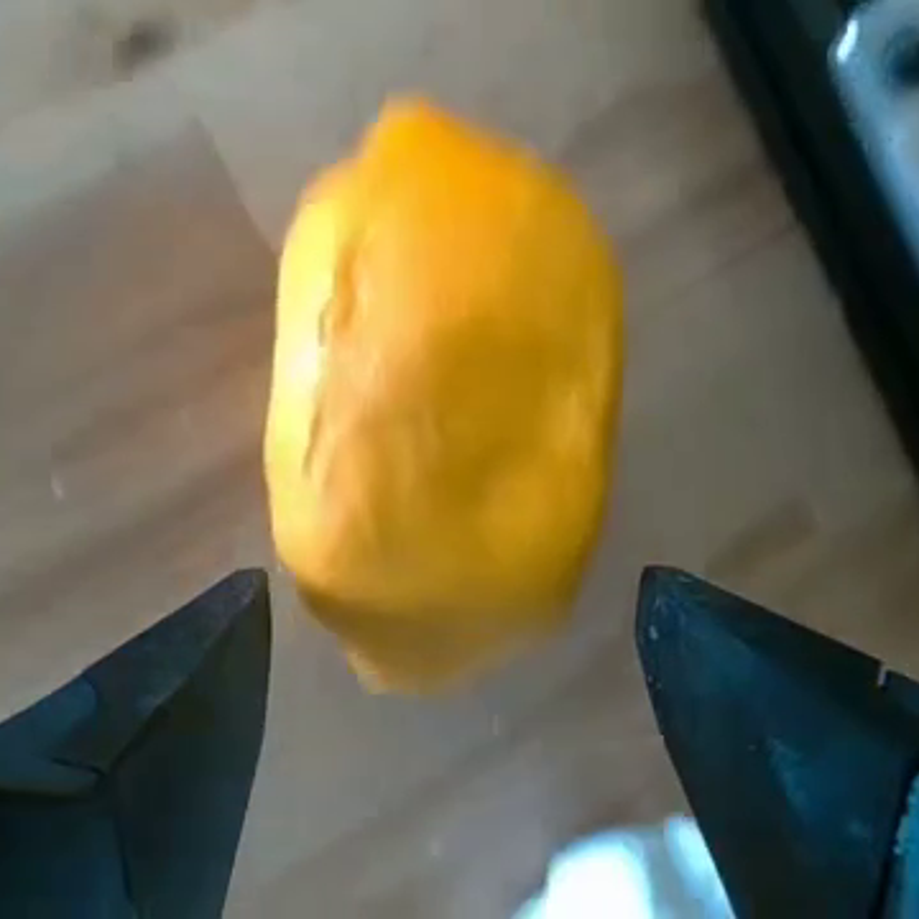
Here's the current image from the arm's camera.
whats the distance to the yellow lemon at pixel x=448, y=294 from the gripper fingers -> 4.0 centimeters
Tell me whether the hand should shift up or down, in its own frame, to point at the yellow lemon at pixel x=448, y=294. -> up
